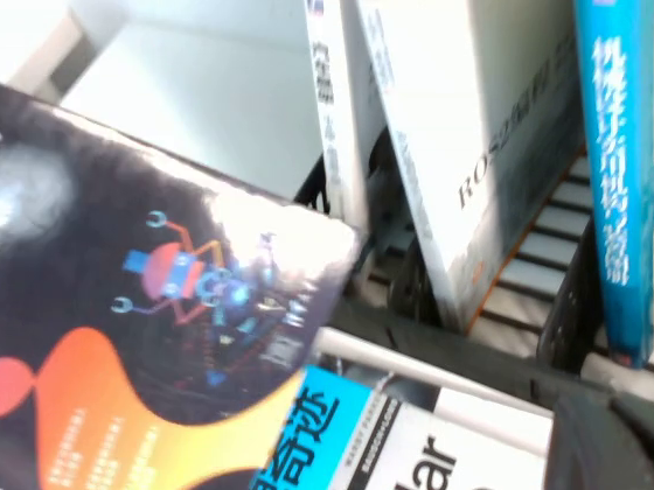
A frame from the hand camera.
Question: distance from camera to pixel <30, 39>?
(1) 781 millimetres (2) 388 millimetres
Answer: 1

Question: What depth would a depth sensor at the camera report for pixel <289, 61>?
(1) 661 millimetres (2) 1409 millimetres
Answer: 1

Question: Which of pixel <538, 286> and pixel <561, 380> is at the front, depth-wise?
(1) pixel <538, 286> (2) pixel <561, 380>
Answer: 2

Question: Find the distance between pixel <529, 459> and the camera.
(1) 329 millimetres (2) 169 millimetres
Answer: 1

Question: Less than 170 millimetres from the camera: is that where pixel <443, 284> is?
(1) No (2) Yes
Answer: 1

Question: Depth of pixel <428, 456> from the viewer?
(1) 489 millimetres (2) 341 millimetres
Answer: 2

